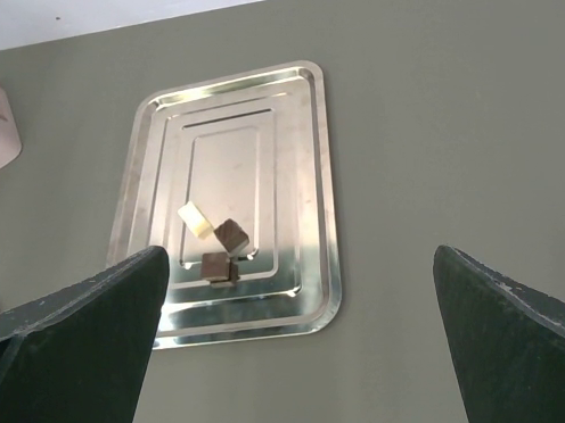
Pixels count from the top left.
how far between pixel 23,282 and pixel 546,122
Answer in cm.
Approximately 60.7 centimetres.
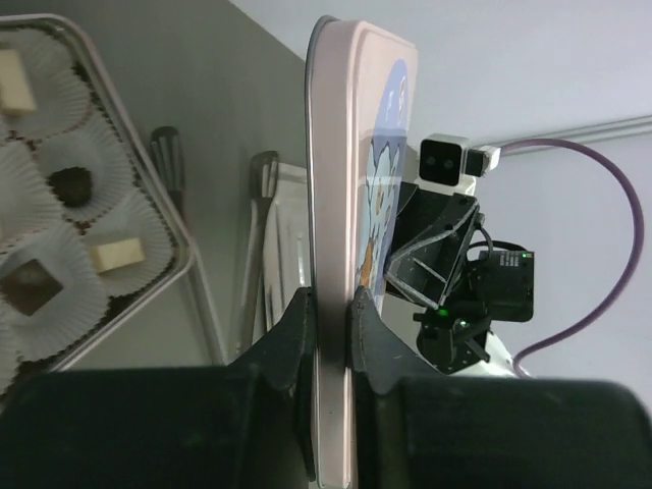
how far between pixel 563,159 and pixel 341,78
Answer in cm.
Approximately 96.8 centimetres.
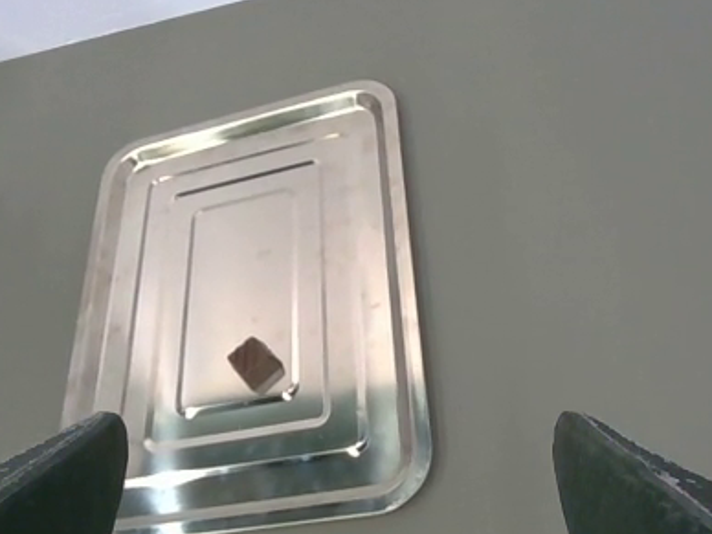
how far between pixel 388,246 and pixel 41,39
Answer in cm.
Approximately 49.3 centimetres.
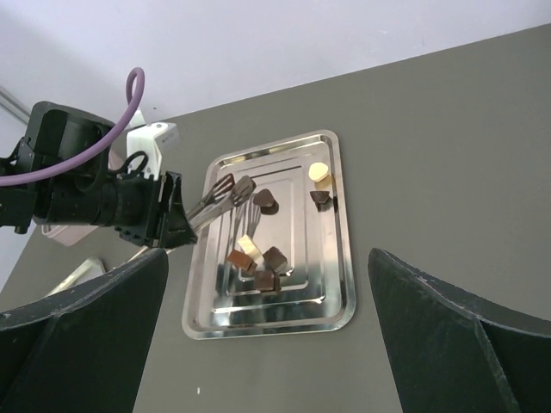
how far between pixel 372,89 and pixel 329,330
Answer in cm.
Approximately 44.3 centimetres.
